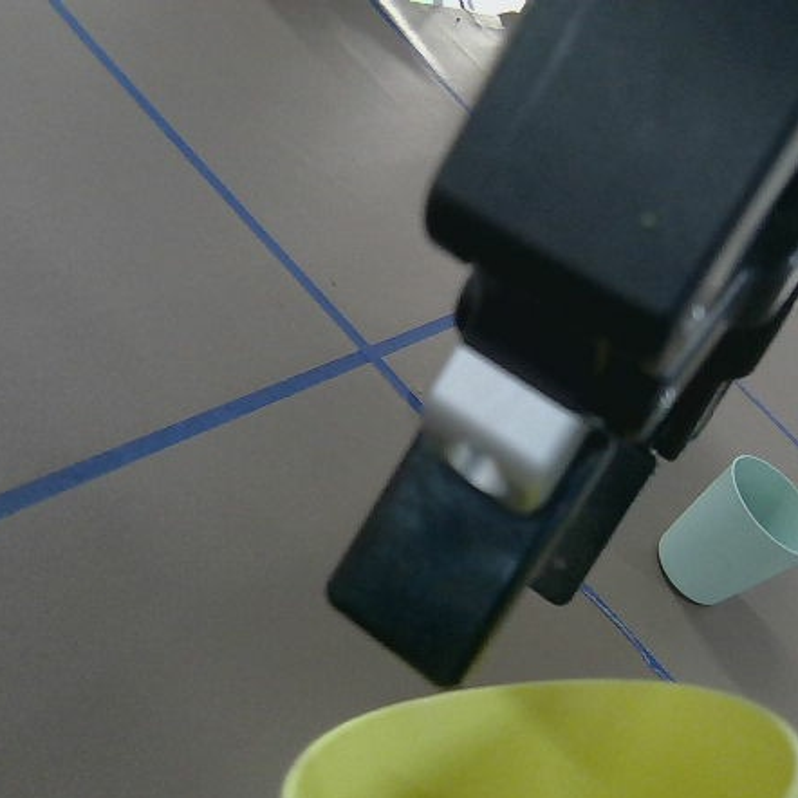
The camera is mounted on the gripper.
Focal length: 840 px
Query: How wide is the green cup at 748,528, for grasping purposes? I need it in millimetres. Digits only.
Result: 67
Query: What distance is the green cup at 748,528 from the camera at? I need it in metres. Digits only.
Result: 0.515
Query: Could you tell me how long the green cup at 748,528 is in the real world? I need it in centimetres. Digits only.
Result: 10.3
